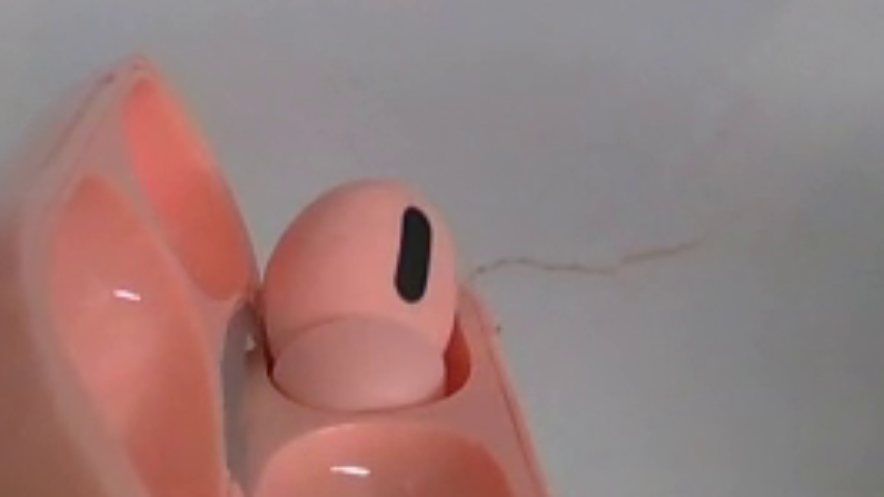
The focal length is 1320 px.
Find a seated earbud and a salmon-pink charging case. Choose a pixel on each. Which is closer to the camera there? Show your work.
Seated earbud: at (361, 271), depth ≈ 9.3 cm
Salmon-pink charging case: at (88, 445), depth ≈ 6.4 cm
Comparison: 6.4 < 9.3
Closer: salmon-pink charging case
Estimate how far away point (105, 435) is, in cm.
6.7
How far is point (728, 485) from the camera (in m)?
0.31
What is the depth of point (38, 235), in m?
0.07
